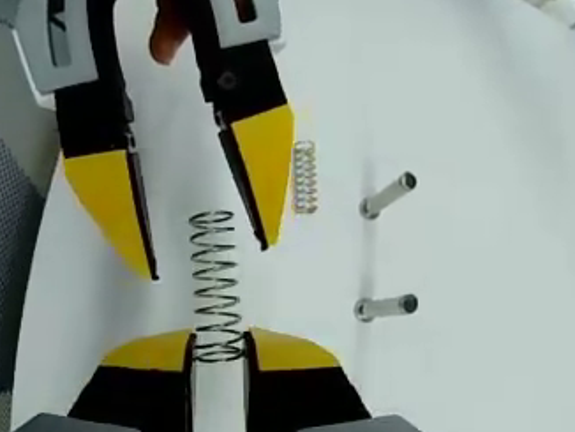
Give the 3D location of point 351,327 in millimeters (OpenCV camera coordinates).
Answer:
(46, 76, 246)

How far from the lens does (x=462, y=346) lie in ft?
0.866

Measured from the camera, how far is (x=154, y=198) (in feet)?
0.775

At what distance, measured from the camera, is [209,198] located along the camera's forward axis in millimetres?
246

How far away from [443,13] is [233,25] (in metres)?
0.407

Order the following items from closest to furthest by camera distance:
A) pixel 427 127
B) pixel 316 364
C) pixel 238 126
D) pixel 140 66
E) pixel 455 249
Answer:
pixel 316 364 < pixel 238 126 < pixel 140 66 < pixel 455 249 < pixel 427 127

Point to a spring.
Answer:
(219, 265)

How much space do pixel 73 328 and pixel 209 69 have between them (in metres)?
0.182

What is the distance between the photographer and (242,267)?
239 millimetres

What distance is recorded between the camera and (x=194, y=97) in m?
0.267

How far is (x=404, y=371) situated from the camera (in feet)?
0.808

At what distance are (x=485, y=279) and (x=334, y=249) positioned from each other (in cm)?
14.7

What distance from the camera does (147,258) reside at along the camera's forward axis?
0.386 ft

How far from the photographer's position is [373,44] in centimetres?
33.5

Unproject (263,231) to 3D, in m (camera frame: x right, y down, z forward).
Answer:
(-0.008, 0.005, 0.129)

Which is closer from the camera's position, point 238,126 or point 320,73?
point 238,126

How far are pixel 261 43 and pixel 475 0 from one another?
0.499m
